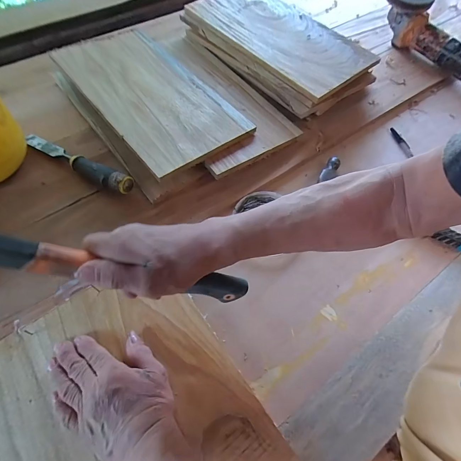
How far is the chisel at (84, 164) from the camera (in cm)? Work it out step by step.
Edges: (26, 142), (132, 188)
Actual span ≈ 20.5 cm
Apparent span = sqrt((132 - 26)^2 + (188 - 142)^2) = 116 px
Focal length ≈ 280 px
Distance = focal length * actual span / apparent span = 280 * 20.5 / 116 = 49.5 cm
